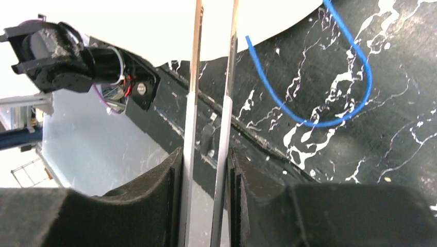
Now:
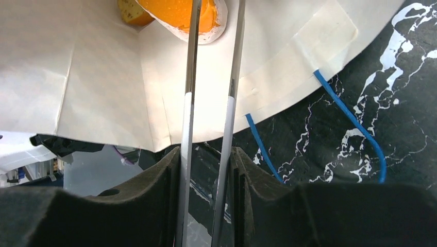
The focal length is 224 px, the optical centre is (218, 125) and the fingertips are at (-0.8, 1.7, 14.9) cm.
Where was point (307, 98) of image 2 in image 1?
[303, 42]
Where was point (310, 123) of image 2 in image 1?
[303, 67]
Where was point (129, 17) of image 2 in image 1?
out of view
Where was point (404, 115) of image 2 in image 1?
[392, 59]
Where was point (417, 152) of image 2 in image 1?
[398, 95]
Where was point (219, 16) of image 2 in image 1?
out of view
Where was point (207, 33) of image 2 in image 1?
out of view
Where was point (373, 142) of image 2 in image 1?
[360, 87]
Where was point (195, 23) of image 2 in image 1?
out of view
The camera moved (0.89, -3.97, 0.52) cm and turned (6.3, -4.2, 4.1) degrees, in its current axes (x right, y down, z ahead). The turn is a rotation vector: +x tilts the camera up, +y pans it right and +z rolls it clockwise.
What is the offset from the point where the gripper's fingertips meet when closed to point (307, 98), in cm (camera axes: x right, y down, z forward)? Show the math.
In image 1: (303, 42)
Lens distortion: small
With the camera's turn undone = (303, 42) rotated by (-6.3, 4.2, -4.1) degrees = (314, 61)
Disparity in y = 61 - 98 = -37 px
Pixels from centre = 61 - 125 = -64 px
Depth = (focal length * move down - pixels from centre * move ahead) / disparity = (224 * (-3.97) - (-64) * 0.52) / (-37) = (-889.28 - (-33.28)) / (-37) = -856 / (-37) = 23.1 cm
Right of the camera = (x - centre x) * depth / focal length = (307 - 218) * 23.1 / 224 = 9.2 cm
Down from the camera = (y - centre y) * depth / focal length = (98 - 125) * 23.1 / 224 = -2.8 cm
From the fingertips = (right, down, depth) - fingertips = (9.2, -2.8, 23.1) - (-0.8, 1.7, 14.9) = (10.0, -4.5, 8.2) cm
Between the fingers? no
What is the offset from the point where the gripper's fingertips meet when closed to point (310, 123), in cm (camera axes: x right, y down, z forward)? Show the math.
In image 1: (303, 67)
Lens distortion: small
With the camera's turn undone = (303, 67) rotated by (-6.3, 4.2, -4.1) degrees = (316, 85)
Disparity in y = 85 - 123 = -38 px
Pixels from centre = 85 - 125 = -40 px
Depth = (focal length * move down - pixels from centre * move ahead) / disparity = (224 * (-3.97) - (-40) * 0.52) / (-38) = (-889.28 - (-20.8)) / (-38) = -868.48 / (-38) = 22.9 cm
Right of the camera = (x - centre x) * depth / focal length = (310 - 218) * 22.9 / 224 = 9.4 cm
Down from the camera = (y - centre y) * depth / focal length = (123 - 125) * 22.9 / 224 = -0.2 cm
From the fingertips = (right, down, depth) - fingertips = (9.4, -0.2, 22.9) - (-0.8, 1.7, 14.9) = (10.2, -1.9, 8.0) cm
Between the fingers? no
